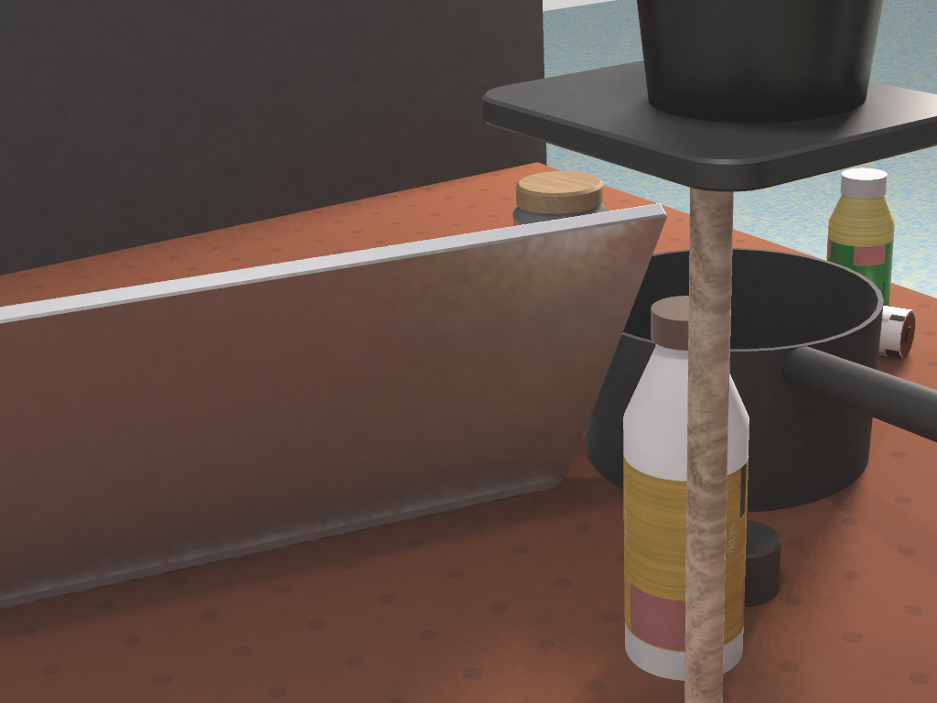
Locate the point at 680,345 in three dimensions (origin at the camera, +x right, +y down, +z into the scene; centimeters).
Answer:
(8.7, -0.2, 59.9)

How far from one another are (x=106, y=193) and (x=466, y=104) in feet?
1.203

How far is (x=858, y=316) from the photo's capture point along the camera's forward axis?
0.849 meters

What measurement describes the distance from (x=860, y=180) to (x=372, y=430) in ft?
1.429

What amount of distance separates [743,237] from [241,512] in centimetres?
62.8

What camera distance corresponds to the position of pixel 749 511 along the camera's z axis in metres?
0.785

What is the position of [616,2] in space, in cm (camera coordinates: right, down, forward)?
(63.8, -150.7, 627.8)

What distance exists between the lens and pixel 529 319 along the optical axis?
2.217 ft

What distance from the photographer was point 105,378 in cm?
60.7

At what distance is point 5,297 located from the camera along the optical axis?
3.845 ft

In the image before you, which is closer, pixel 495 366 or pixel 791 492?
pixel 495 366

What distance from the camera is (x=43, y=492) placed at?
0.660 m

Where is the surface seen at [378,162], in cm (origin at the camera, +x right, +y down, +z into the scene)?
(-8.6, -18.0, 138.6)

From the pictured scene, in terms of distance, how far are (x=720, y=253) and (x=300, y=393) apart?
29.0cm

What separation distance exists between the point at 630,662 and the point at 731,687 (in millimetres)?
48

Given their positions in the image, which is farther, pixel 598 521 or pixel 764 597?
pixel 598 521

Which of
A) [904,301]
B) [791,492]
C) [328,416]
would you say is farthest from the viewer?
[904,301]

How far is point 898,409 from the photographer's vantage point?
25.54 inches

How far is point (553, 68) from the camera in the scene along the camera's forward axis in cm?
501.4

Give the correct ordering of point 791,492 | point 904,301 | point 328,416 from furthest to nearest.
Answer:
point 904,301
point 791,492
point 328,416

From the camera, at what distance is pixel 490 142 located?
4.746 ft

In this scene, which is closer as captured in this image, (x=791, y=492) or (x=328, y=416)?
(x=328, y=416)

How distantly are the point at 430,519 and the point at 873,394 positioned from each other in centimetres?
25.2
